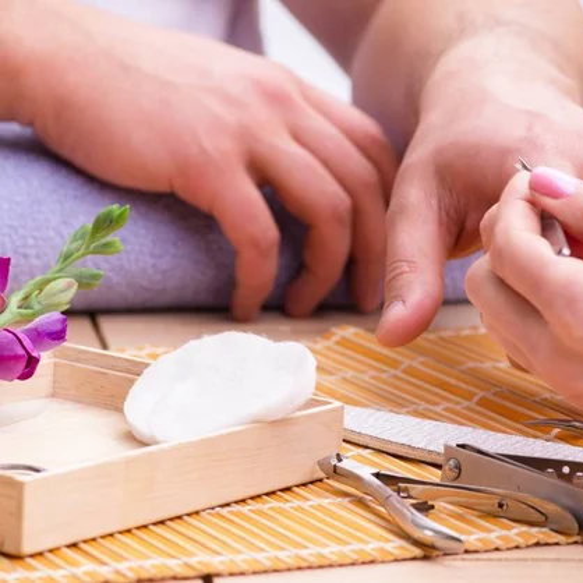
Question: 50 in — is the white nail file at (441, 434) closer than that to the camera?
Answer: yep

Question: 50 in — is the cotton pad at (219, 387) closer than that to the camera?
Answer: yep

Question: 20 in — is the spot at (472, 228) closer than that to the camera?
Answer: nope

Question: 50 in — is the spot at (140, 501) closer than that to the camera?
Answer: yep

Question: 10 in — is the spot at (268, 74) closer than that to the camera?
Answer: nope

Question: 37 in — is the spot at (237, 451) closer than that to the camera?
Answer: yep

